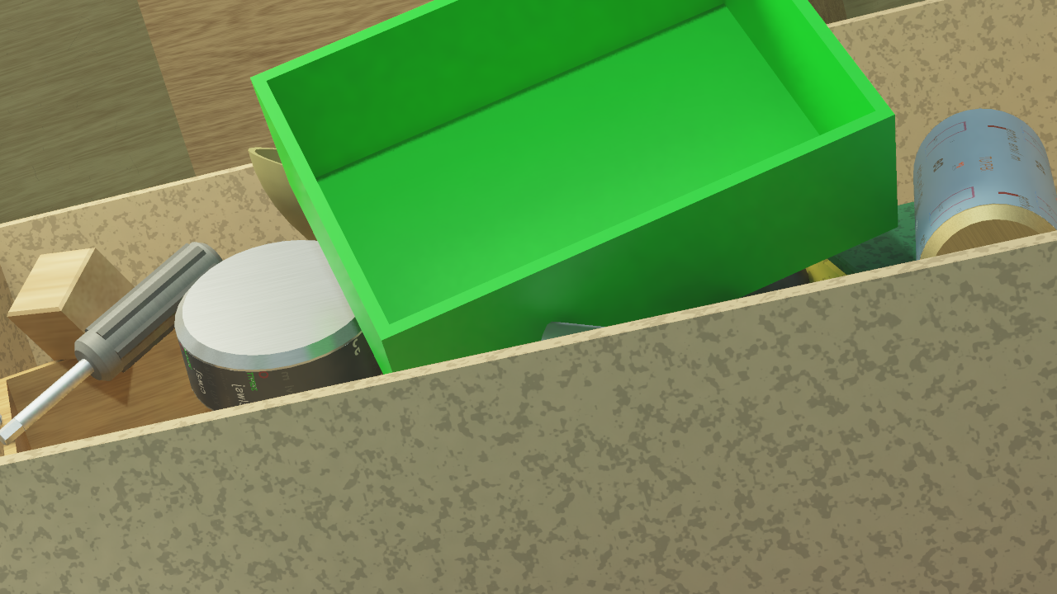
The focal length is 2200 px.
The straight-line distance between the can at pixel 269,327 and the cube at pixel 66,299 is 18.4 centimeters.
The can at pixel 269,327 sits 86.3 centimeters from the camera.
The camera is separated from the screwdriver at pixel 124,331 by 95.7 centimeters.
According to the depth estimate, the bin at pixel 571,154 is 87.1 centimeters from the camera.
